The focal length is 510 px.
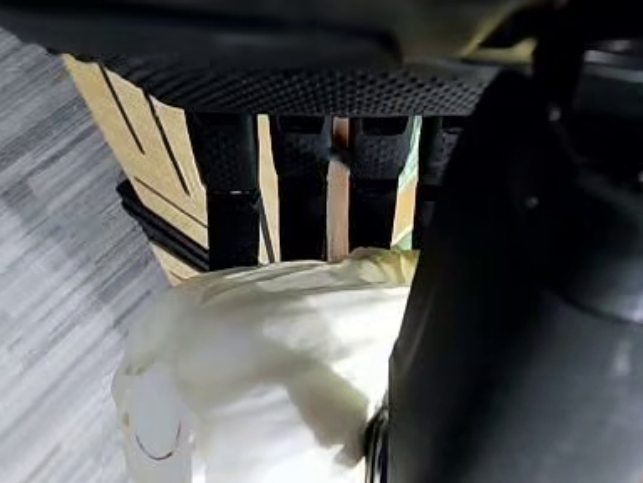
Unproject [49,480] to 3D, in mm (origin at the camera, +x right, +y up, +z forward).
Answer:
(-765, -676, 1439)

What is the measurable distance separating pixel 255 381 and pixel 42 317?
3.909 ft

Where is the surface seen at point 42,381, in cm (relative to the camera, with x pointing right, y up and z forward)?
(-66.2, -33.6, 122.7)

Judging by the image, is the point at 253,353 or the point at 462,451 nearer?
the point at 462,451

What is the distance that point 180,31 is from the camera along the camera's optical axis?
0.06 metres

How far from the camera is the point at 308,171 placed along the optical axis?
141 millimetres

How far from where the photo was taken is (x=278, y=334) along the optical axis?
0.11 m

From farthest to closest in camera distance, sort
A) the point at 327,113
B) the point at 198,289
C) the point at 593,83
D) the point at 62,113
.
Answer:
the point at 62,113 > the point at 198,289 > the point at 327,113 > the point at 593,83

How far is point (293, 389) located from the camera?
0.339 ft

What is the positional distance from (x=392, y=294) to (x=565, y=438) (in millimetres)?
65

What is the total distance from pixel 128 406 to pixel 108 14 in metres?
0.09

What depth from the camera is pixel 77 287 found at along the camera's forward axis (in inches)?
46.13

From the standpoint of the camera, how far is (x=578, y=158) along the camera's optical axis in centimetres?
4.5

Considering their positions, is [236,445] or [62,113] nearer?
[236,445]

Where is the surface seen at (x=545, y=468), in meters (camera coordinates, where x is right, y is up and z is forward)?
(0.026, -0.027, 0.057)

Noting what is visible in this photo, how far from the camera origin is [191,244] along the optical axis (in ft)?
3.40

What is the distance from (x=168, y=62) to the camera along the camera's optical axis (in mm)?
75

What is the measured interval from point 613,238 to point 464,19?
28mm

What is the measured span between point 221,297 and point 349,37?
67 mm

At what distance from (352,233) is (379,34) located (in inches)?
3.80

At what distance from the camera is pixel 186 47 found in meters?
0.06

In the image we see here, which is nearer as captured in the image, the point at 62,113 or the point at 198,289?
the point at 198,289

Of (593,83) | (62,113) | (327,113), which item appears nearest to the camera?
(593,83)
